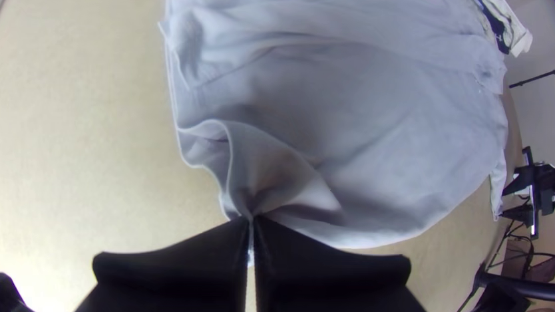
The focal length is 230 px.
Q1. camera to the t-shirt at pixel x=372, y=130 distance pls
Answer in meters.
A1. 0.171

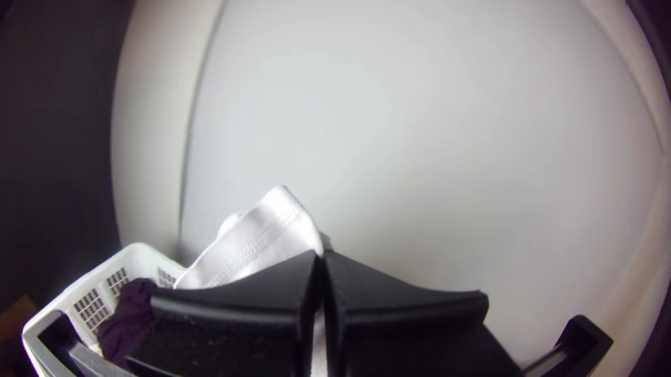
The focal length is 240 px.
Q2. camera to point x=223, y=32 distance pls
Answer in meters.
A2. 0.533

